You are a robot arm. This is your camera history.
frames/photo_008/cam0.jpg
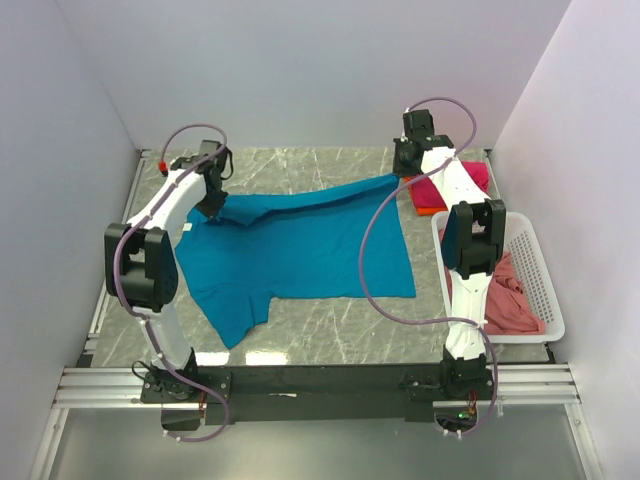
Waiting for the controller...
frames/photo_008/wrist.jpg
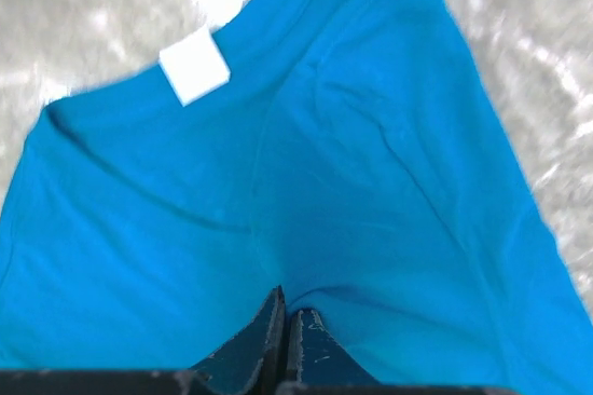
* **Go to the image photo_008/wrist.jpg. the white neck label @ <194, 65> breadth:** 29 millimetres
